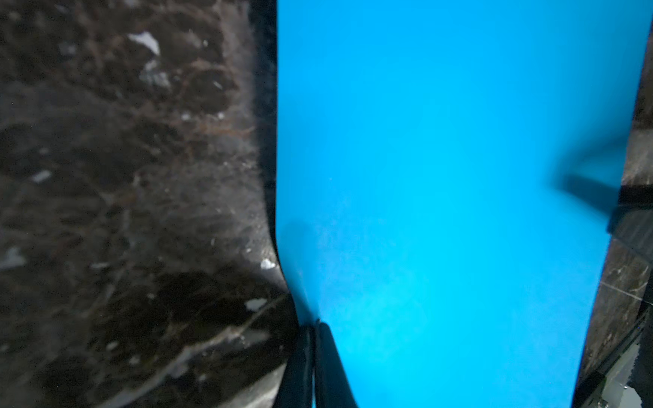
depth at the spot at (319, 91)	7 cm
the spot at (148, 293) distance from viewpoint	7 cm
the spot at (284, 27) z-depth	7 cm
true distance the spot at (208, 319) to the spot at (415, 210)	8 cm
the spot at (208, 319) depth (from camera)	8 cm
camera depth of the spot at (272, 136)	7 cm
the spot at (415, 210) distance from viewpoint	10 cm
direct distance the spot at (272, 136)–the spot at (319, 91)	2 cm
